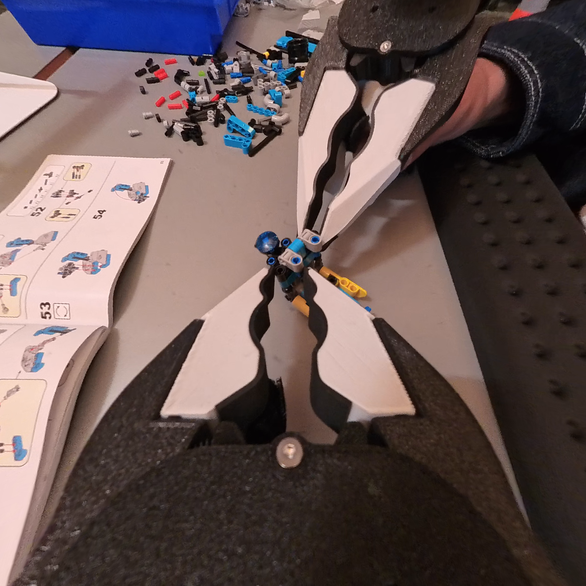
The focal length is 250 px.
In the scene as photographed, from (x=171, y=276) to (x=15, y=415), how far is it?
0.115 metres

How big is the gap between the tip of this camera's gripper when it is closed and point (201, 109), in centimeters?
26.9

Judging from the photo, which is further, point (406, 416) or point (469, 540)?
point (406, 416)

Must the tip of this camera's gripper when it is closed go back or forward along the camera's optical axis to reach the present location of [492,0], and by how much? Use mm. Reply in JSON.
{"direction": "forward", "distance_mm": 2145}

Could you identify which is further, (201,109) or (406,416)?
(201,109)

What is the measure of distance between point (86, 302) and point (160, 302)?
0.047 metres

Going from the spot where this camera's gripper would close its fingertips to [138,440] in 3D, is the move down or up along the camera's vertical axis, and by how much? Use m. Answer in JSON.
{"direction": "down", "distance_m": 0.049}

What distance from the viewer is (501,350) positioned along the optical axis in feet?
0.524

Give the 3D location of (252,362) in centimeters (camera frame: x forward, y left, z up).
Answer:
(7.6, 1.3, -2.1)

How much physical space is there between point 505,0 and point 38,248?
1827 millimetres

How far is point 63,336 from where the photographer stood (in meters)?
0.157

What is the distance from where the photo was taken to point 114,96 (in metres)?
0.306

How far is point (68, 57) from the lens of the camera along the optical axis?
1.137ft

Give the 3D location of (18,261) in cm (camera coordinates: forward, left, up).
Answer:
(18.3, 20.5, 2.4)

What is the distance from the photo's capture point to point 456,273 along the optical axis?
196mm

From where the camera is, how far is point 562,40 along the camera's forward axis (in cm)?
17.8

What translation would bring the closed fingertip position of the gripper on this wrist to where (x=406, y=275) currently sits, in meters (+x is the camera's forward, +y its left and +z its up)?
(0.050, -0.093, 0.000)

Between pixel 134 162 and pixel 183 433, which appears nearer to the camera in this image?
pixel 183 433

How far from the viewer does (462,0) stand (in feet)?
0.396

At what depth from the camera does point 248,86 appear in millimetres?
324

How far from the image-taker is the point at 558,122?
0.668ft

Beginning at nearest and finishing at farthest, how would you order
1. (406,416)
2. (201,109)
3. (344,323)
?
(406,416) → (344,323) → (201,109)

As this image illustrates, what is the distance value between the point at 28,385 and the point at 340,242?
0.742 feet

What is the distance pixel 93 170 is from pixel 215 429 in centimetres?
30.0

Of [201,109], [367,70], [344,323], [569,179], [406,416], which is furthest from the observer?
[201,109]

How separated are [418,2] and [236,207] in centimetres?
17.2

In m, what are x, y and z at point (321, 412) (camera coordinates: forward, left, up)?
(0.077, -0.009, -0.037)
